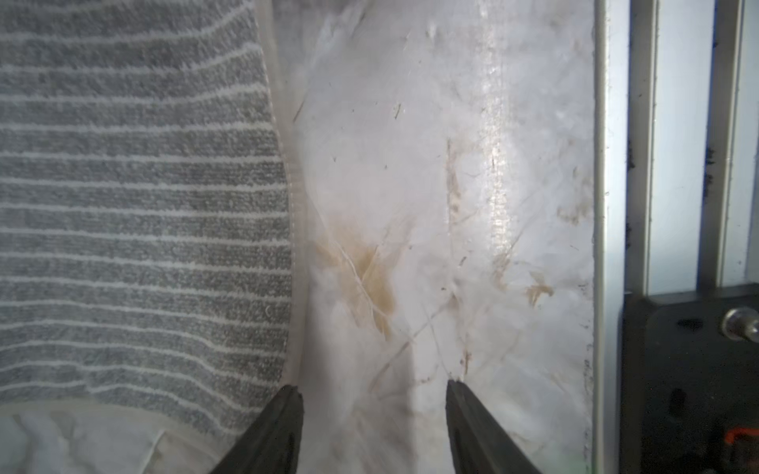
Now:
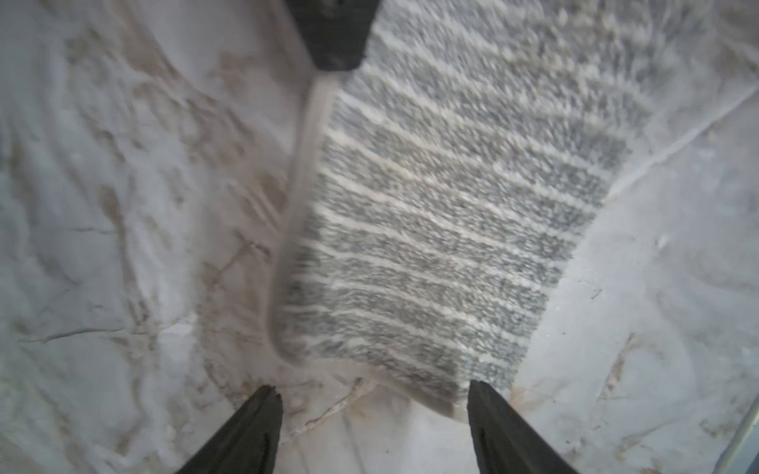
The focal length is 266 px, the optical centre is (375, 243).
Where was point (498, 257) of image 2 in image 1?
moved
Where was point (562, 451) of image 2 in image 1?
[442, 301]
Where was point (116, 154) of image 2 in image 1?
out of view
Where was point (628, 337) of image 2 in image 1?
[448, 145]
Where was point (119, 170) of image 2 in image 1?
out of view
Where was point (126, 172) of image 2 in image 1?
out of view
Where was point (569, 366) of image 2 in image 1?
[407, 201]
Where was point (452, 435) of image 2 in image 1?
[329, 329]
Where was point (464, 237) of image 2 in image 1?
moved
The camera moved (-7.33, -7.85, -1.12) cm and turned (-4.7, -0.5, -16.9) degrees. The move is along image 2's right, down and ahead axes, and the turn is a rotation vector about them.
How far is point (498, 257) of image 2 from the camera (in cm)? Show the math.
Match in image 1: it moved, so can't triangulate
Estimated depth ~ 11.7 cm
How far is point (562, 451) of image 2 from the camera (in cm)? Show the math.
Match in image 1: (442, 301)
Lens distortion: small, but non-square pixels can throw off triangulation
Estimated depth ~ 13.9 cm
